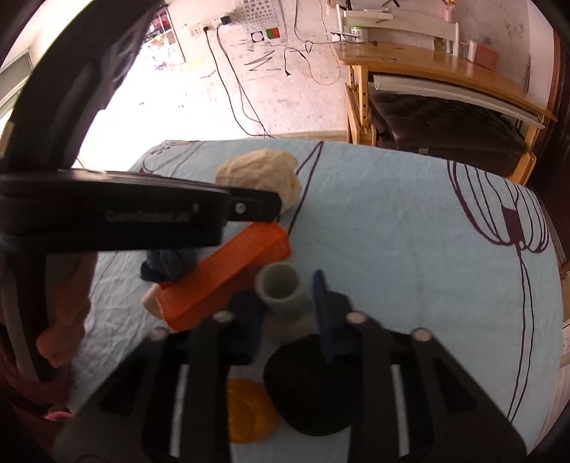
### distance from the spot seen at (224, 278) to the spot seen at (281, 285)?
0.033 meters.

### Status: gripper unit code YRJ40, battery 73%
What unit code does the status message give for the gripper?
YRJ40

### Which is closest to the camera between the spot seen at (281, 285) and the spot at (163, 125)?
The spot seen at (281, 285).

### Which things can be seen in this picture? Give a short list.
Black gripper, patterned table, orange object, round black object, wooden furniture, dark seat, wall cables

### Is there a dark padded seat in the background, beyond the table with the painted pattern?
Yes, there is.

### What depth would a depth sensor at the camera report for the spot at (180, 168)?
0.240 meters.

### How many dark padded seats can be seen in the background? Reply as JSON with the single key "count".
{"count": 1}

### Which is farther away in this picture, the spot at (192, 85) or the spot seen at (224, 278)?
The spot at (192, 85).

